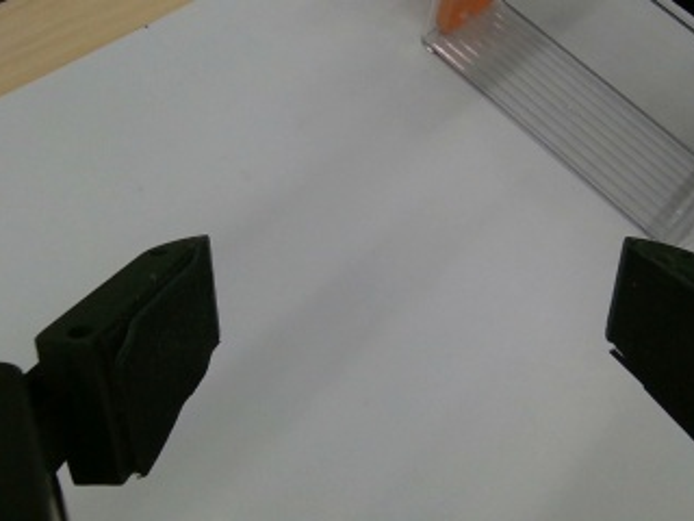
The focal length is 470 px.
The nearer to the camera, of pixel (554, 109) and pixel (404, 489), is pixel (404, 489).
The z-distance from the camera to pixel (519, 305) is twenty-nine centimetres.
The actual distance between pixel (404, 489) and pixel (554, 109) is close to twenty-nine centimetres.
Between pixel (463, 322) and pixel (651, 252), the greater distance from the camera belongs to pixel (463, 322).
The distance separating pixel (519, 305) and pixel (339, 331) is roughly twelve centimetres.
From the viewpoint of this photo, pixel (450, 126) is thirty-four centimetres away.
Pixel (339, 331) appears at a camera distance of twenty-eight centimetres.
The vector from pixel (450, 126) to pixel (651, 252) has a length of twenty-eight centimetres.
